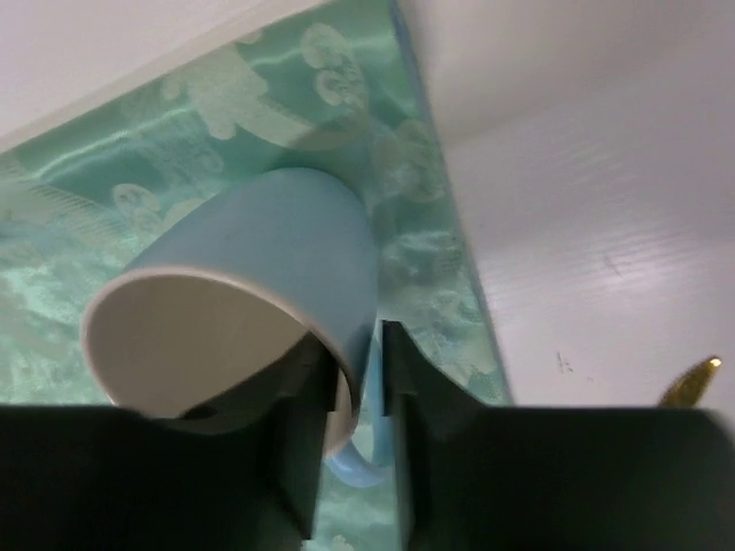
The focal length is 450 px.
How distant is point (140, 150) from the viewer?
0.21 metres

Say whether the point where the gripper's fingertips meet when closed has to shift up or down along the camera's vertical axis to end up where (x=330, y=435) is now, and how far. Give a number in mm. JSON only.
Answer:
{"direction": "down", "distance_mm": 30}

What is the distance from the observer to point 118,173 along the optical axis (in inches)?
8.65

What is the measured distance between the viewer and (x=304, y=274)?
125 mm

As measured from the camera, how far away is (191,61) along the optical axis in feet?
0.63

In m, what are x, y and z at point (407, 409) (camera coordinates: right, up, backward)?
(0.005, -0.025, -0.081)

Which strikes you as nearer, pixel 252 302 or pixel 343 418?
pixel 343 418

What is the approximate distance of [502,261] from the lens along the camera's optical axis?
206 millimetres

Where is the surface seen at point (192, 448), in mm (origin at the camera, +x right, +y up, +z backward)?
(-18, -17, -43)

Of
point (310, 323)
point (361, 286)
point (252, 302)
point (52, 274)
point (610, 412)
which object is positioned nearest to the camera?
point (610, 412)

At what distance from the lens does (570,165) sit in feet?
0.59

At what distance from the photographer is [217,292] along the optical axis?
17.3cm

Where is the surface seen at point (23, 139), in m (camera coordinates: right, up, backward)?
(-0.178, 0.067, -0.224)

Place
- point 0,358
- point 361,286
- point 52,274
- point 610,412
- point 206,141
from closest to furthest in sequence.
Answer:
point 610,412, point 361,286, point 206,141, point 52,274, point 0,358

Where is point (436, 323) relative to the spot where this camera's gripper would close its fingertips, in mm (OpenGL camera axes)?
(35, -6, -77)

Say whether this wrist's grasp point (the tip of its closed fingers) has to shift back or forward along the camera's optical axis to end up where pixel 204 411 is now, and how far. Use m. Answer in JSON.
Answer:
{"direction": "back", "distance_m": 0.073}

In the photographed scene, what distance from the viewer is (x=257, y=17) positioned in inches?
7.04

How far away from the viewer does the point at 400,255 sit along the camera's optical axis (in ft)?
0.70

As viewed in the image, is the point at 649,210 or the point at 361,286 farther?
the point at 649,210

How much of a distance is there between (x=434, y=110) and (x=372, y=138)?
2.8 centimetres

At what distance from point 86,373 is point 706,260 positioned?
1.178 ft

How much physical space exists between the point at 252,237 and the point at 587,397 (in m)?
0.19

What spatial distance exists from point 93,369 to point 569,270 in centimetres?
18.7

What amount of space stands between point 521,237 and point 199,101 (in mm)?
154

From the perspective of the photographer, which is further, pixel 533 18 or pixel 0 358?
pixel 0 358

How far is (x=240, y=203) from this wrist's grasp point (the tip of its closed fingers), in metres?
0.06

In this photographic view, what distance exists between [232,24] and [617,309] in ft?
0.68
